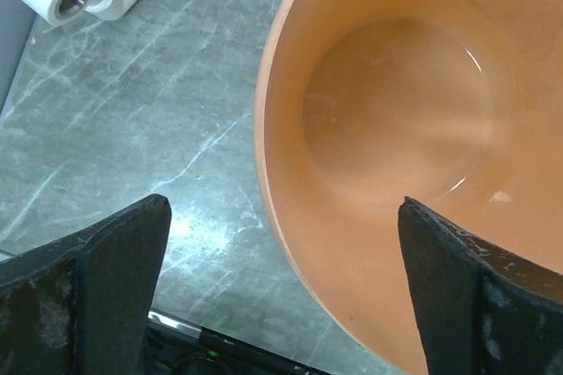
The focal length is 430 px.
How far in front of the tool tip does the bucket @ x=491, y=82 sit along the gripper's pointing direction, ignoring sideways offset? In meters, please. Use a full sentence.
Along the gripper's pointing direction, the bucket @ x=491, y=82 lies ahead of the fingertips by 0.234 m.
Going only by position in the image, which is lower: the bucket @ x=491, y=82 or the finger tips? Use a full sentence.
The finger tips are lower in the image.
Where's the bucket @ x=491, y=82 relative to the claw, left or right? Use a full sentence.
Relative to my fingers, the bucket @ x=491, y=82 is on my right.
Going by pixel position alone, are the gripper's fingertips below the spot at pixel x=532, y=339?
No.
